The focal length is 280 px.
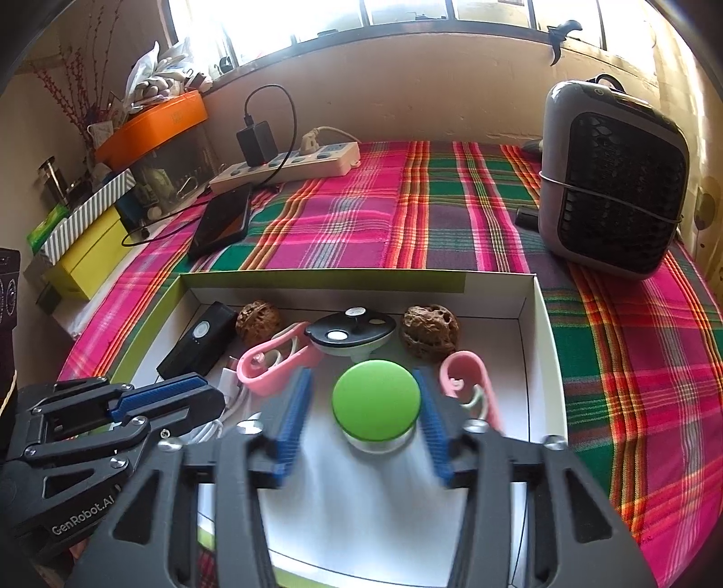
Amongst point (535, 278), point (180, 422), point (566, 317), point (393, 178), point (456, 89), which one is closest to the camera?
point (180, 422)

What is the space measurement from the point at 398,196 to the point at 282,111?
0.360 metres

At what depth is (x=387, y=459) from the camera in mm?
111

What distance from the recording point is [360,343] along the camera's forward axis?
12.8cm

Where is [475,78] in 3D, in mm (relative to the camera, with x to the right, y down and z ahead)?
(185, -359, 306)

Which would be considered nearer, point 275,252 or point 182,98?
point 275,252

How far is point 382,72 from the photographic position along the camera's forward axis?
34.2cm

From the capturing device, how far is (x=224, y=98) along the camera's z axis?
1.359 ft

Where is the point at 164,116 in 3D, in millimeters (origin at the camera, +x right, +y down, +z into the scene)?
(-355, -340, 324)

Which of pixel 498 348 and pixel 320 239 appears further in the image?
pixel 320 239

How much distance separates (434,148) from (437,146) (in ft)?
0.041

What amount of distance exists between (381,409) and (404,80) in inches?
18.91

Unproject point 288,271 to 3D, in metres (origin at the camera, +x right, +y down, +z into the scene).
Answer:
(-0.041, -0.019, 0.158)

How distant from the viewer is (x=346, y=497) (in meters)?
0.102

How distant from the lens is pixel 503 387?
0.396 feet

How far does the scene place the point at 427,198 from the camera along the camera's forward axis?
255 mm

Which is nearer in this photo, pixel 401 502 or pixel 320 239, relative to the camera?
pixel 401 502

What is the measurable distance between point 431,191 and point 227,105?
0.490 metres

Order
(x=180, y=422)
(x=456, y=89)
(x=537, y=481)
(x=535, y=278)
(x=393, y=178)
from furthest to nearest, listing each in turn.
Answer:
1. (x=456, y=89)
2. (x=393, y=178)
3. (x=535, y=278)
4. (x=180, y=422)
5. (x=537, y=481)

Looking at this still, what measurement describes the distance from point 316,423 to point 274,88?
55.5cm

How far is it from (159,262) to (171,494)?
34.2 centimetres

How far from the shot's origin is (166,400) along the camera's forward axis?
10.1cm

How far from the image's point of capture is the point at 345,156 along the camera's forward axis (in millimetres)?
328
